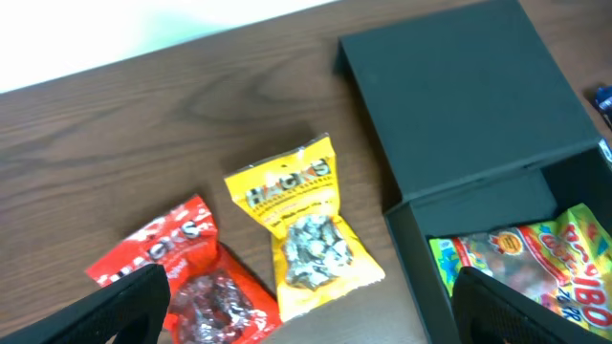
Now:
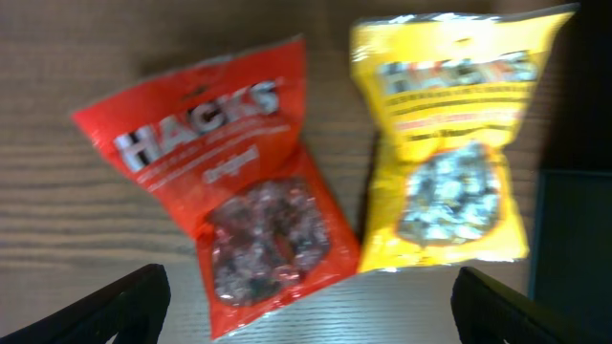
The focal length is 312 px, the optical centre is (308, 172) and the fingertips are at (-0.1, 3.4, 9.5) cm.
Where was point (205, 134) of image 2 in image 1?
[157, 260]
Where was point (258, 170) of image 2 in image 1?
[191, 271]
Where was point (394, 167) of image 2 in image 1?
[277, 245]
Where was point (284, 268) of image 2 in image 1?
[225, 331]
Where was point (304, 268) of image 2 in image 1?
[239, 327]
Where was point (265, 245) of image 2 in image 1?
[209, 318]
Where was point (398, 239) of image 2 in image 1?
[296, 289]
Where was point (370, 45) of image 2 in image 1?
[236, 185]
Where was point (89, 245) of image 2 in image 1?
out of view
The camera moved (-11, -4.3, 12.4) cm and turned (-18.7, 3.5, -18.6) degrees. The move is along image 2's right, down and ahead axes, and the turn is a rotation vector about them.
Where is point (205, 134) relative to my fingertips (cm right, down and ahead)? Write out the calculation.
Match in image 1: (157, 260)
Lens distortion: small
Without the rotation = (157, 260) rotated by (18.7, -3.5, 18.6) degrees = (131, 102)
Shift in x = 131 - 205 = -74 px
Pixels from centre = 131 - 308 = -177 px
Depth = (focal length * move right - pixels from centre * move ahead) / shift = (312 * (-11) - (-177) * 12.4) / (-74) = (-3432 - (-2194.8)) / (-74) = -1237.2 / (-74) = 16.7 cm
Right of the camera = (x - centre x) * depth / focal length = (205 - 308) * 16.7 / 312 = -5.5 cm
Down from the camera = (y - centre y) * depth / focal length = (134 - 172) * 16.7 / 312 = -2.0 cm
Offset = (right, down, depth) - fingertips = (-5.5, -2.0, 16.7) - (-0.1, 3.4, 9.5) = (-5.4, -5.4, 7.2) cm
Between the fingers? no
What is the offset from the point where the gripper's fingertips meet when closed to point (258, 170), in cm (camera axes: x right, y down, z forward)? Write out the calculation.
Match in image 1: (191, 271)
Lens distortion: small
Without the rotation = (191, 271) rotated by (18.7, -3.5, 18.6) degrees = (163, 124)
Shift in x = 163 - 258 = -95 px
Pixels from centre = 163 - 308 = -145 px
Depth = (focal length * move right - pixels from centre * move ahead) / shift = (312 * (-11) - (-145) * 12.4) / (-95) = (-3432 - (-1798)) / (-95) = -1634 / (-95) = 17.2 cm
Right of the camera = (x - centre x) * depth / focal length = (258 - 308) * 17.2 / 312 = -2.8 cm
Down from the camera = (y - centre y) * depth / focal length = (170 - 172) * 17.2 / 312 = -0.1 cm
Offset = (right, down, depth) - fingertips = (-2.8, -0.1, 17.2) - (-0.1, 3.4, 9.5) = (-2.7, -3.5, 7.7) cm
Between the fingers? no
